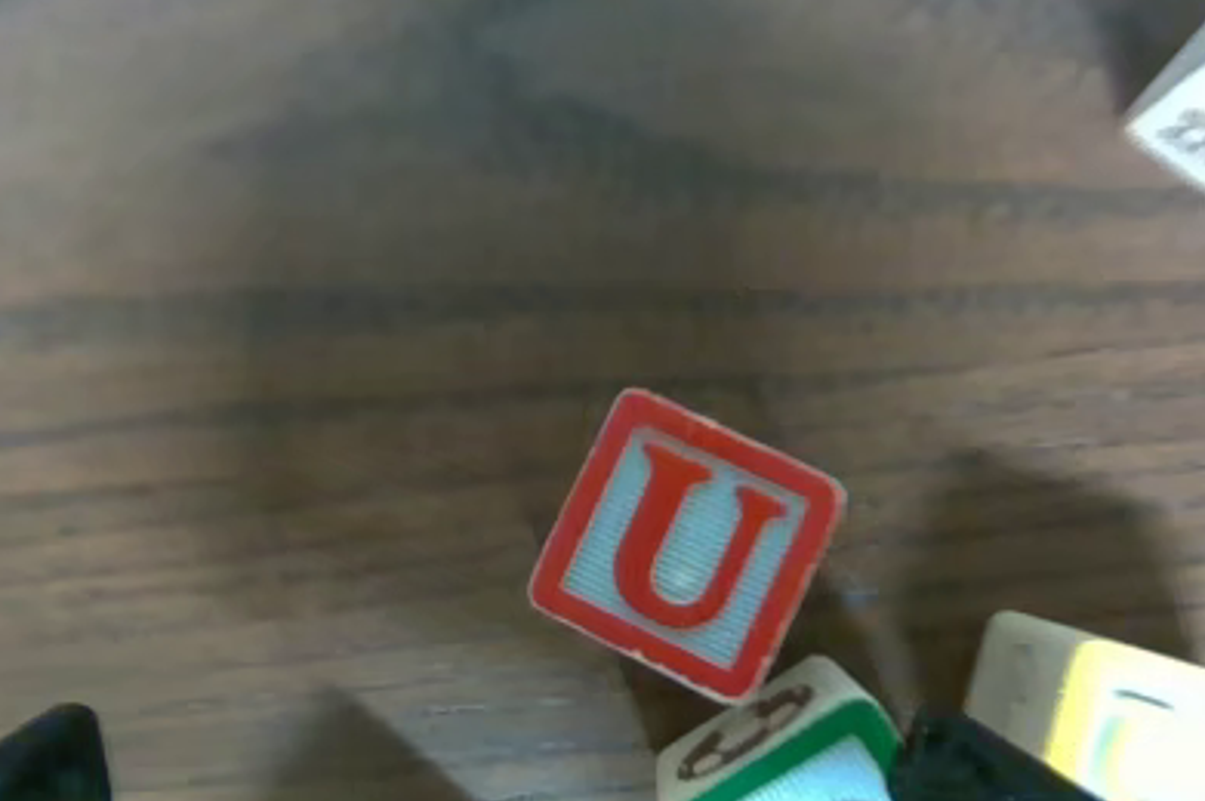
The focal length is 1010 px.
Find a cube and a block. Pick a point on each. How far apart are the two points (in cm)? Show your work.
Cube: at (775, 777), depth ≈ 11.8 cm
Block: at (685, 546), depth ≈ 12.2 cm
Offset across the image ≈ 2.9 cm
Depth offset = 12.2 - 11.8 = 0.4 cm
Straight-line distance = √(offset across the image² + depth offset²) = √(2.9² + 0.4²) = 2.9 cm
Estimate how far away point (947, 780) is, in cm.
8.4
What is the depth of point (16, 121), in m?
0.18
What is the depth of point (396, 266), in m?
0.16
